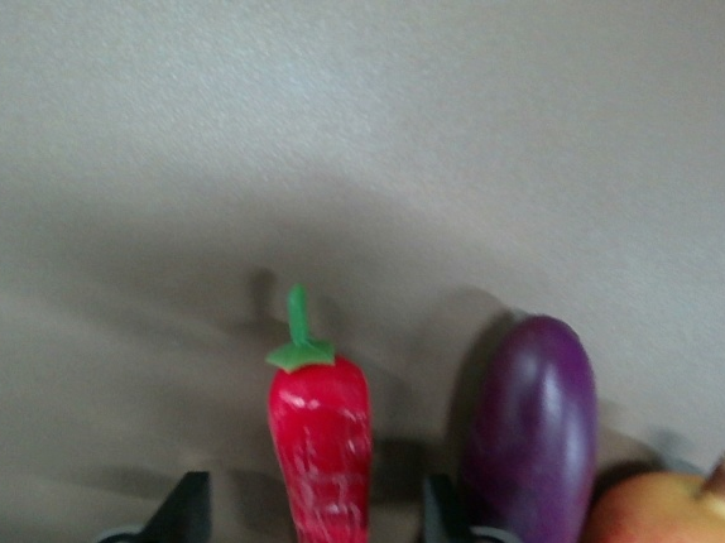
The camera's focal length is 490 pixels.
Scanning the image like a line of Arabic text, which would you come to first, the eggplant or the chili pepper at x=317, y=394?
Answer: The eggplant.
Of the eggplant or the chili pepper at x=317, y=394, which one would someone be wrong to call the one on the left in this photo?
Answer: The eggplant.
